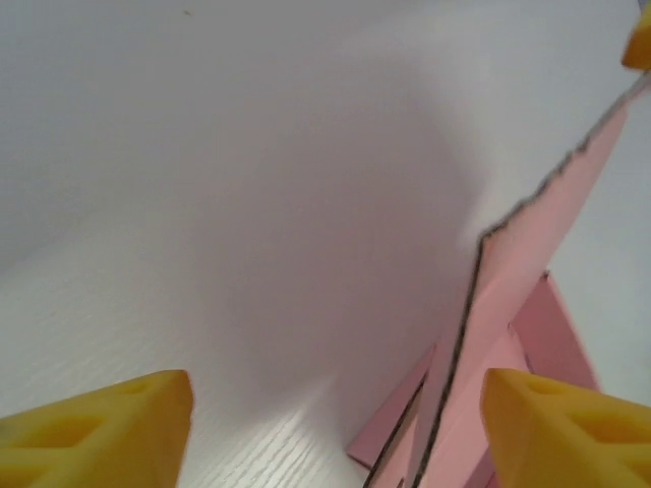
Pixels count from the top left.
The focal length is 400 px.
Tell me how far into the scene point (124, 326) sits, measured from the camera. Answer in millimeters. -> Approximately 146 millimeters
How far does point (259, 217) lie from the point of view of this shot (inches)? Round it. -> Approximately 7 inches
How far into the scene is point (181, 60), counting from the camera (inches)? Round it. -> Approximately 6 inches
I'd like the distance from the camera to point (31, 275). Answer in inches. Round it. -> Approximately 5 inches
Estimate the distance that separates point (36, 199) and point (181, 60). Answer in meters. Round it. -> Approximately 0.08 meters
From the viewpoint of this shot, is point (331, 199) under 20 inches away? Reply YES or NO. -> YES
